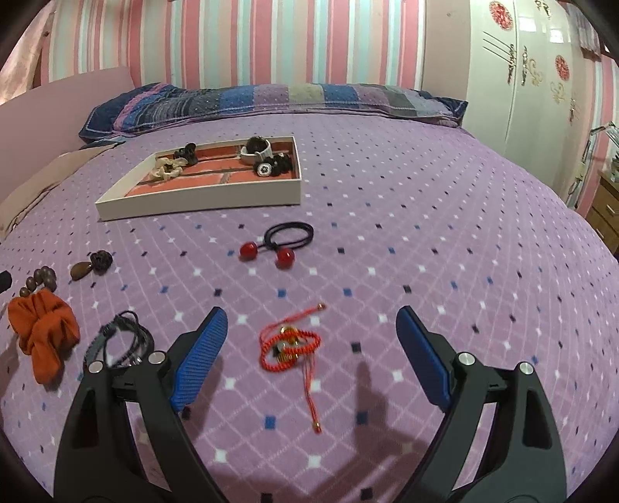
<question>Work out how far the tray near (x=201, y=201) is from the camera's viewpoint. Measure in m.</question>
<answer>Maybe 0.287 m.</answer>
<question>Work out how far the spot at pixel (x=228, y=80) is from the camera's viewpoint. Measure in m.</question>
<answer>Maybe 1.347 m.</answer>
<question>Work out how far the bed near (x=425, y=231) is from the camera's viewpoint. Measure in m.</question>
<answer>Maybe 0.266 m.</answer>
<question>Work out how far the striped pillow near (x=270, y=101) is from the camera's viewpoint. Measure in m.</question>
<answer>Maybe 0.940 m.</answer>
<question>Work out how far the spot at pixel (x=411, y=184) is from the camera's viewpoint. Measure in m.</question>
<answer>Maybe 0.375 m.</answer>
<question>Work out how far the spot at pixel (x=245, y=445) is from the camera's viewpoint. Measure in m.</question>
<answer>Maybe 0.096 m.</answer>
